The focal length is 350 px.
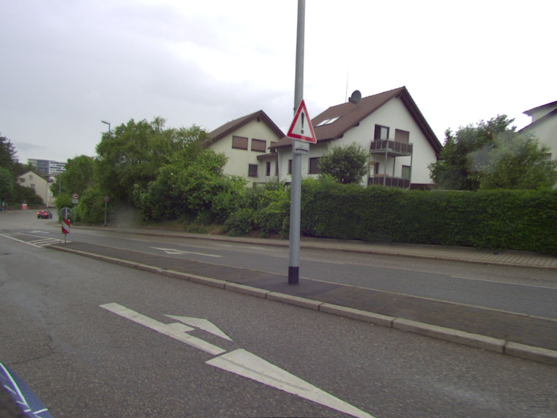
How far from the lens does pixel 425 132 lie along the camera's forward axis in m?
31.9

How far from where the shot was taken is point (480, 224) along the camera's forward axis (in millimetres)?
12347

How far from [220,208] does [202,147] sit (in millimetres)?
9154

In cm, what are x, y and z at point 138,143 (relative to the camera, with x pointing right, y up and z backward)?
(-1228, 559, -3073)

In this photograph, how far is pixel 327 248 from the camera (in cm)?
1453

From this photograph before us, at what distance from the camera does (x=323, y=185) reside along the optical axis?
17.5 m

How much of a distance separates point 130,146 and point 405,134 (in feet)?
79.2

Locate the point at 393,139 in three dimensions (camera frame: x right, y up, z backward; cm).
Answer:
(1005, 594, -3011)

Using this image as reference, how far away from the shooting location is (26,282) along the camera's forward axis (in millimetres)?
7509

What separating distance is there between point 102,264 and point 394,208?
11.0 meters

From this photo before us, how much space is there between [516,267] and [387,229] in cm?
542

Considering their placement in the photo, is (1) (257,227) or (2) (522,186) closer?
(2) (522,186)

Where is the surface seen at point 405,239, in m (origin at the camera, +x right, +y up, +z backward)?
(5.28, -1.22, -14.29)

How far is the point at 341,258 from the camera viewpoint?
11643mm

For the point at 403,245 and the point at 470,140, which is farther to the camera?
the point at 470,140

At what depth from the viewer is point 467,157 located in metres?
20.8

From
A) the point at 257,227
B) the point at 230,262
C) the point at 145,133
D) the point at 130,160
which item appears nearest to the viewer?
the point at 230,262

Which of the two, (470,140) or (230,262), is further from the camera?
(470,140)

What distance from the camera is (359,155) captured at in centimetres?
2034

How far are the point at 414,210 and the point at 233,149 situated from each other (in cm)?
2834

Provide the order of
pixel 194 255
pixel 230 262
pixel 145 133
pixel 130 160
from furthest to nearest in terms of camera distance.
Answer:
1. pixel 145 133
2. pixel 130 160
3. pixel 194 255
4. pixel 230 262

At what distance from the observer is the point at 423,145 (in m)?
32.2

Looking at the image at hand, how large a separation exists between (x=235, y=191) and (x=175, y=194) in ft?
16.8
